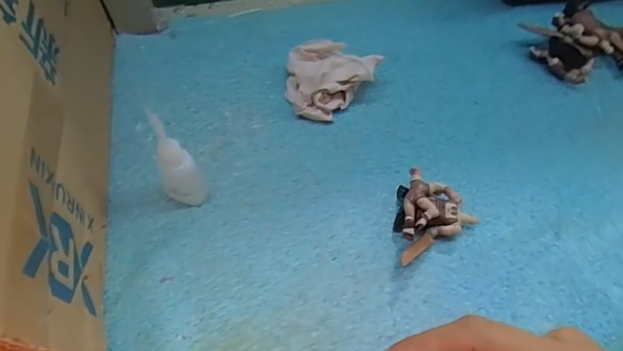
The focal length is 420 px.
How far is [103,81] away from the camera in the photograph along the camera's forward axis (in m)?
0.379

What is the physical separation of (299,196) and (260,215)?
0.035 metres

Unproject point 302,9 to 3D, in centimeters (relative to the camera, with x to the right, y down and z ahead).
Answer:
(-0.9, -18.3, 45.8)

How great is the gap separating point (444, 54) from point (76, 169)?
351mm

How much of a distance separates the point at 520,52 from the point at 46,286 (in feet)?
1.450

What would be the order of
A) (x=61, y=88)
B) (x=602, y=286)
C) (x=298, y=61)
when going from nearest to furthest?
(x=61, y=88), (x=602, y=286), (x=298, y=61)

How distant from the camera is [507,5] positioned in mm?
459

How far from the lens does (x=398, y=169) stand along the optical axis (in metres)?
0.352

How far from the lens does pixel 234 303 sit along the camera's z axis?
29.1cm

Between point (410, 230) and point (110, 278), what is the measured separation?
0.712 ft

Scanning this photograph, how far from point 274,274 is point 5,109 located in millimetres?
189

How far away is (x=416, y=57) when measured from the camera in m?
0.424

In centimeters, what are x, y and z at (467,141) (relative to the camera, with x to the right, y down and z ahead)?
(13.9, -3.1, 37.0)

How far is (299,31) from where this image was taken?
17.25 inches

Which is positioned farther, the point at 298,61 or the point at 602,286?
the point at 298,61

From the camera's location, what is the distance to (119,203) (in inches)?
12.95

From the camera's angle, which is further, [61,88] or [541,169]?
[541,169]

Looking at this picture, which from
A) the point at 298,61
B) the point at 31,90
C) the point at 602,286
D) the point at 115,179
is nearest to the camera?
the point at 31,90

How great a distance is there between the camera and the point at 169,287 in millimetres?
296

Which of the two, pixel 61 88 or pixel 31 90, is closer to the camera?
pixel 31 90

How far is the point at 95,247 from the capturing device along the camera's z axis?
28.3 cm

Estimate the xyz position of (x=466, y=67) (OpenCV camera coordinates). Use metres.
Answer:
(0.156, -0.109, 0.418)

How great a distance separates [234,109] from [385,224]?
0.173m
